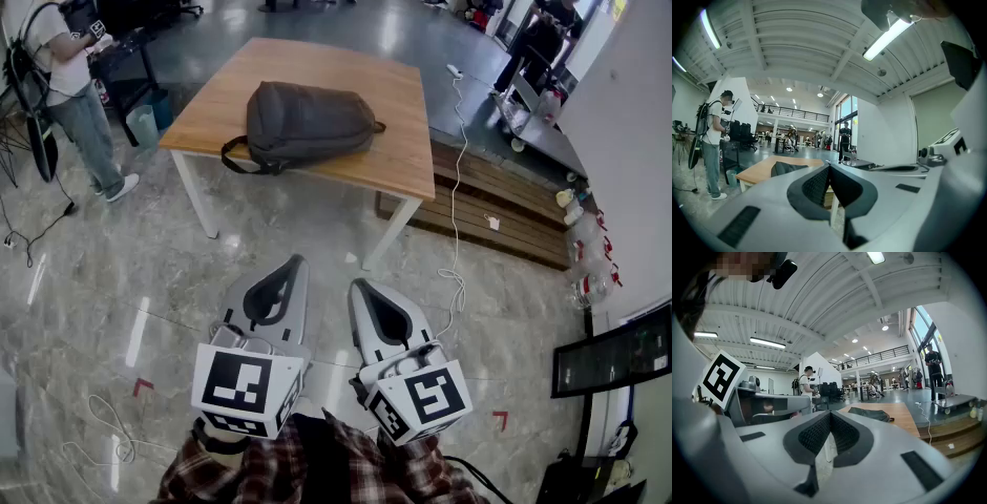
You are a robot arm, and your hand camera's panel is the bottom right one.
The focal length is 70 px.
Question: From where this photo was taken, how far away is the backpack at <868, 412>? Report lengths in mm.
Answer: 782 millimetres

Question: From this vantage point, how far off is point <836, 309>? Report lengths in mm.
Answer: 1470 millimetres

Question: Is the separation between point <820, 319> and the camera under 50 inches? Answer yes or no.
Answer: No

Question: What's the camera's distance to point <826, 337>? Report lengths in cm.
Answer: 238.8 centimetres

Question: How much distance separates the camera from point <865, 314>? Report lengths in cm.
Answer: 145.1 centimetres

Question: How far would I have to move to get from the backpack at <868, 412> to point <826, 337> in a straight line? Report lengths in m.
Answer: 2.434 metres

